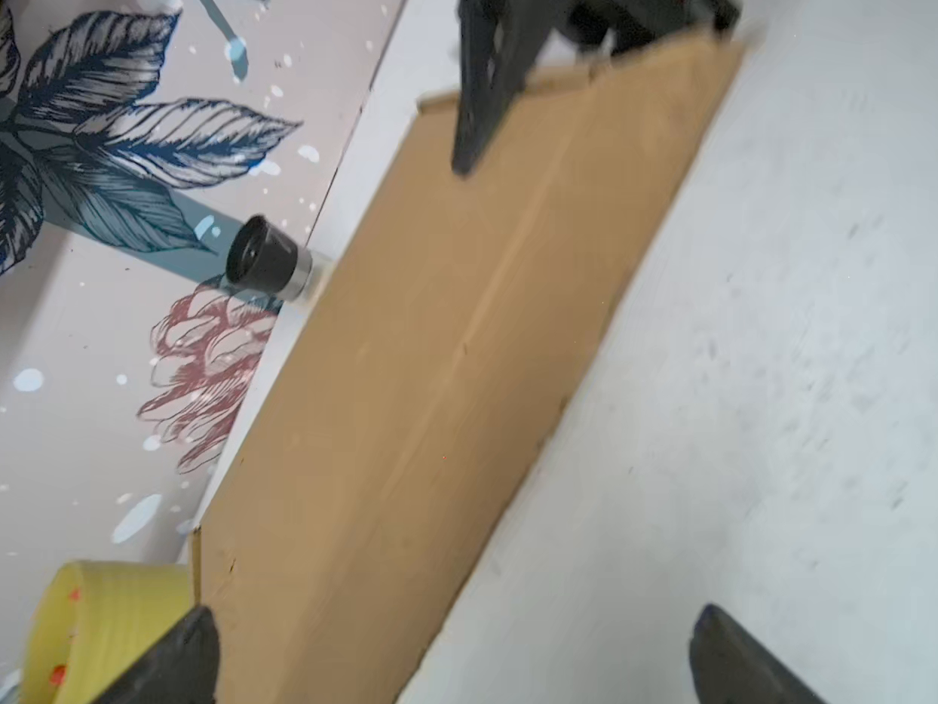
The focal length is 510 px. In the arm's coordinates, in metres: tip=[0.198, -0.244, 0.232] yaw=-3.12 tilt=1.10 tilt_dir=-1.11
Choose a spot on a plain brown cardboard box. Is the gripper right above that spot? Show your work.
Plain brown cardboard box: at (445, 350)
Spot straight below the gripper: (735, 620)
Gap right in the image ≈ -0.026 m
Gap up in the image ≈ 0.074 m
Image right, in the arm's axes = (cos(yaw), sin(yaw)) = (cos(-3.12), sin(-3.12)) = (-1.000, -0.022)
Image up, in the arm's axes = (-sin(yaw), cos(yaw)) = (0.022, -1.000)
Move = gap right * image right + gap up * image up = -0.026 * (-1.000, -0.022) + 0.074 * (0.022, -1.000) = (0.028, -0.073) m
Goal = tip + move = (0.198, -0.244) + (0.028, -0.073) = (0.226, -0.317) m
Length of the move = sqrt(0.028^2 + (-0.073)^2) = 0.078 m
Lined up (within 0.02 m)? 0.078 >= 0.02, so no
